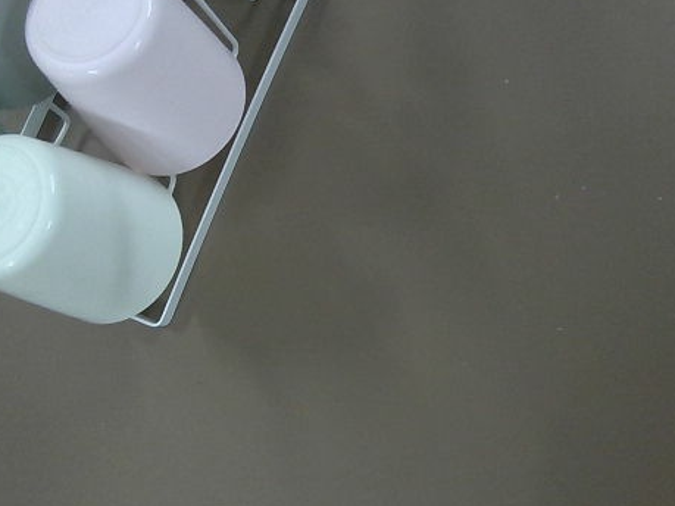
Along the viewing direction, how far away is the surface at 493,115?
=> 397 mm.
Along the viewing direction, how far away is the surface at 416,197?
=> 397 mm.
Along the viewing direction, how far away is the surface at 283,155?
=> 408 mm.
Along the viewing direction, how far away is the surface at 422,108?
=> 402 mm.
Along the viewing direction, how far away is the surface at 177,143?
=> 303 mm.
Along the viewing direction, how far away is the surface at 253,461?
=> 391 mm.
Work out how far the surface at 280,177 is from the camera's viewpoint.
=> Its depth is about 407 mm.
